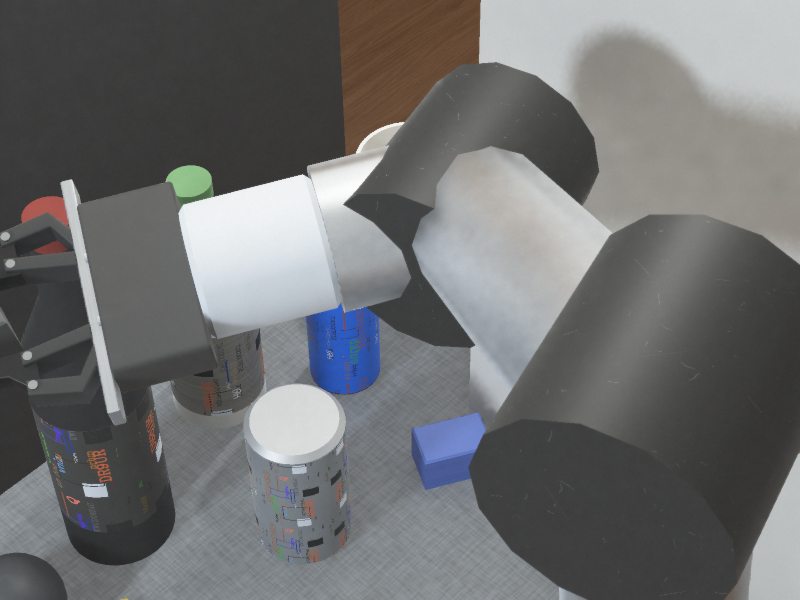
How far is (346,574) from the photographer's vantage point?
1124 mm

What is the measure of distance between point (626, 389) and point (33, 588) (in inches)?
24.85

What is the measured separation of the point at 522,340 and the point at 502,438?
0.076m

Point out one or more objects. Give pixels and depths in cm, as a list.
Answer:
- can (299,472): 104.8 cm

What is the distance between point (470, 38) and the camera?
2880 millimetres

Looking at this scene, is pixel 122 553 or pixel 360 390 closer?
pixel 122 553

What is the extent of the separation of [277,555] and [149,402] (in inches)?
6.00

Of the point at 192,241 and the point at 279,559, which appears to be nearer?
the point at 192,241

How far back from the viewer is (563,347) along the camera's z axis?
0.543m

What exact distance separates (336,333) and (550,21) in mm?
344

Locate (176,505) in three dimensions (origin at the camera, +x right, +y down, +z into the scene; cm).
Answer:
(-15.8, 14.5, 116.4)

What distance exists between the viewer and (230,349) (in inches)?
45.31

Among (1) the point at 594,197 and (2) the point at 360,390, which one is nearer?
(1) the point at 594,197

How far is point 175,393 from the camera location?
1.204 metres

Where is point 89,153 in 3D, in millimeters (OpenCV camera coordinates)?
(-300, -142, 1595)

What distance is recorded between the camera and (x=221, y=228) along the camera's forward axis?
76.4 cm

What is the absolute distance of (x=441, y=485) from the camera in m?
1.170

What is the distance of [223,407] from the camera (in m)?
1.193
